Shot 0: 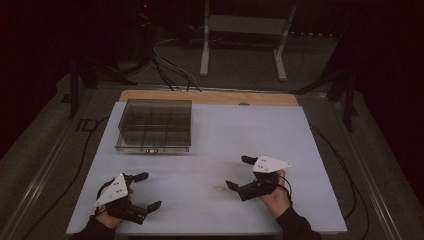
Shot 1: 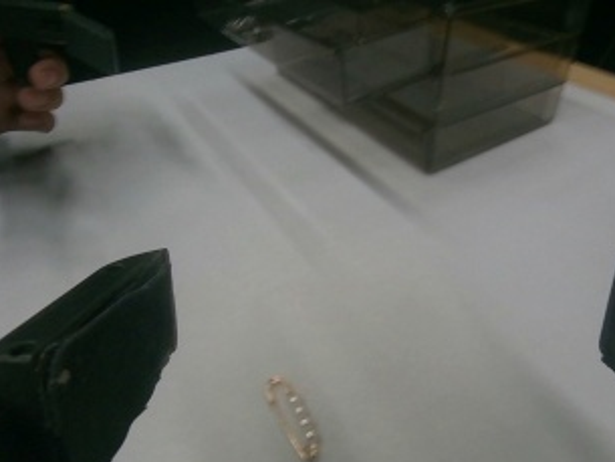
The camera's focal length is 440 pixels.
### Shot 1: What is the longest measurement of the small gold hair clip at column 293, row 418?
About 4.0cm.

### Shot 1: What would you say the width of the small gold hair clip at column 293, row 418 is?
About 1.3cm.

